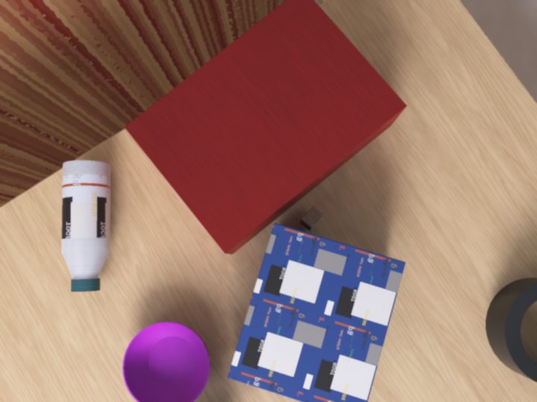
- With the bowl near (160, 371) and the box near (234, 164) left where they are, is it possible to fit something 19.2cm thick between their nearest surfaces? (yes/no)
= No
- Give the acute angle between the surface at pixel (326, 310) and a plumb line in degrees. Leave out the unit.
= 90
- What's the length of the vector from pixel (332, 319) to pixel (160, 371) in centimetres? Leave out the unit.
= 21.1
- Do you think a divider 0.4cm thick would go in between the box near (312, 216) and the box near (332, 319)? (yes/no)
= Yes
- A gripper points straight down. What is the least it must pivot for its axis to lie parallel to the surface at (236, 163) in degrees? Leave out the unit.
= 90
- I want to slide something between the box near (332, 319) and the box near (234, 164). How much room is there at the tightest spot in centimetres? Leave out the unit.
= 0.8
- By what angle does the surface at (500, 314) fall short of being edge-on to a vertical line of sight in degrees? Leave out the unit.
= 0
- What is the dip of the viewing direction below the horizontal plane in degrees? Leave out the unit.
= 83
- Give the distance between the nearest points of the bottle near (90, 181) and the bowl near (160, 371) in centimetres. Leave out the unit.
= 6.3
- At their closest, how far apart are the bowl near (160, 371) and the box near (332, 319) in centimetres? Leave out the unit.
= 2.4
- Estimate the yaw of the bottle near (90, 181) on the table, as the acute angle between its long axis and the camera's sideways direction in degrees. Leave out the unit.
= 88
